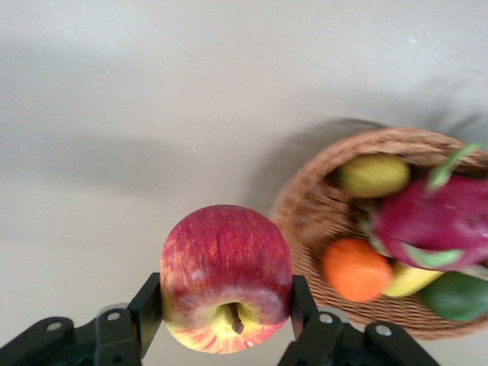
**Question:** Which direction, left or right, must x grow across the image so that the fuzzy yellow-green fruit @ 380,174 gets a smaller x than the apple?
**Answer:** Left.

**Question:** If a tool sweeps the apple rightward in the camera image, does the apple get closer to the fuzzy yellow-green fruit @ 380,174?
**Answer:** Yes.

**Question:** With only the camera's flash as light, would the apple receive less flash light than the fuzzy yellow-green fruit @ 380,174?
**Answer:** No.

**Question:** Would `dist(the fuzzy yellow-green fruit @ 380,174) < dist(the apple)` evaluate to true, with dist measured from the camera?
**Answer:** No.

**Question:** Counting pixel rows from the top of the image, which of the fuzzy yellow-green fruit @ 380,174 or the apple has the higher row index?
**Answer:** The apple.

